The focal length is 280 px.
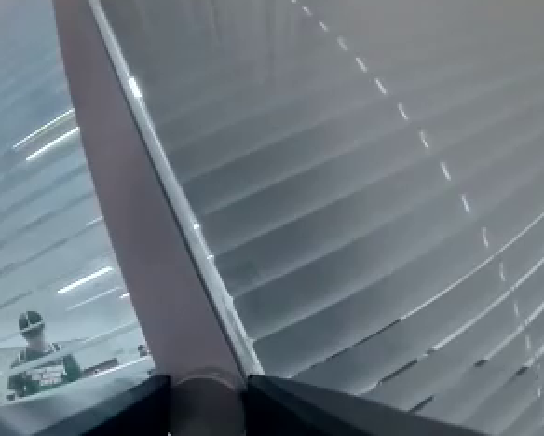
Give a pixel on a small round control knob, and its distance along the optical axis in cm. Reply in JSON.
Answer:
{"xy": [205, 407], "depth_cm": 9.1}

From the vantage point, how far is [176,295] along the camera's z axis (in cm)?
10.1

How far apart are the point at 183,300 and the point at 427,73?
243 mm

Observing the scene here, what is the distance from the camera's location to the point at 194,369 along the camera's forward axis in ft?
0.316

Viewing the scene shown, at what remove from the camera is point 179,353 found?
0.096m

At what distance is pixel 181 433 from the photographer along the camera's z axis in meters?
0.087

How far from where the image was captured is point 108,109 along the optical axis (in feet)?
0.376

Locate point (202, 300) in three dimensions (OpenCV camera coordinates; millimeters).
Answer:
(-26, 32, 101)

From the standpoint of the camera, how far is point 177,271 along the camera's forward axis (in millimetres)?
103

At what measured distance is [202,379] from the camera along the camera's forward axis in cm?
9.2

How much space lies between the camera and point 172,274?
4.04 inches

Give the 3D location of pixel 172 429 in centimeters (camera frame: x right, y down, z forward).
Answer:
(-3.5, 8.2, 8.6)
